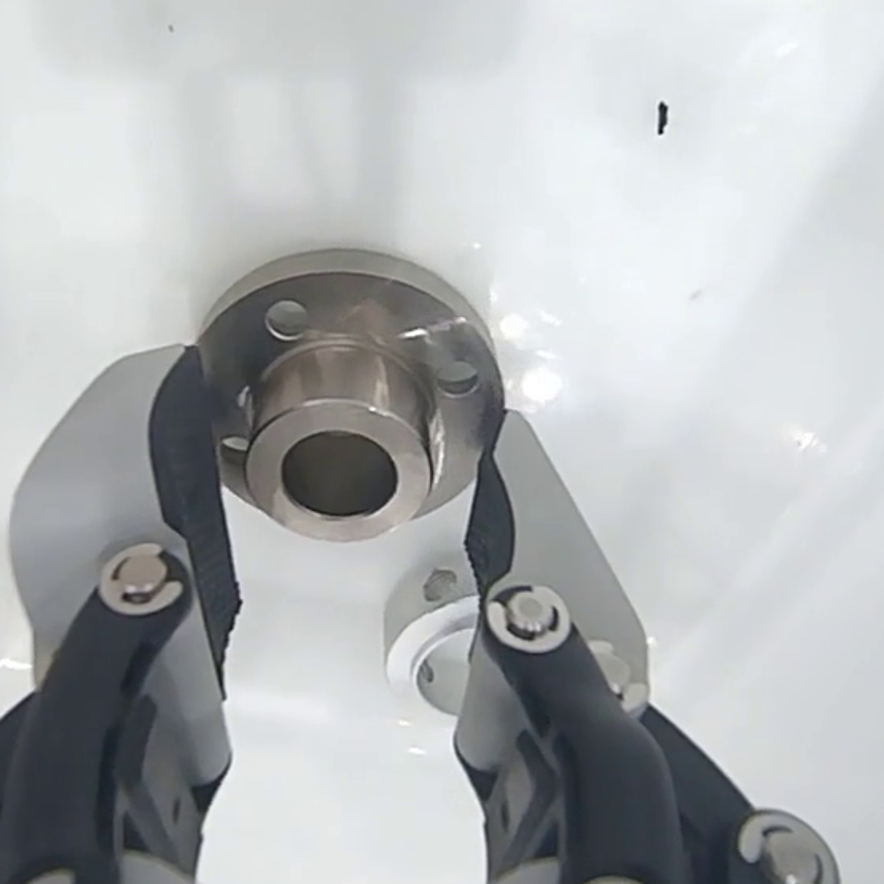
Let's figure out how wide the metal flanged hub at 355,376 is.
It's about 5 cm across.

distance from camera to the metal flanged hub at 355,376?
Its depth is about 12 cm.

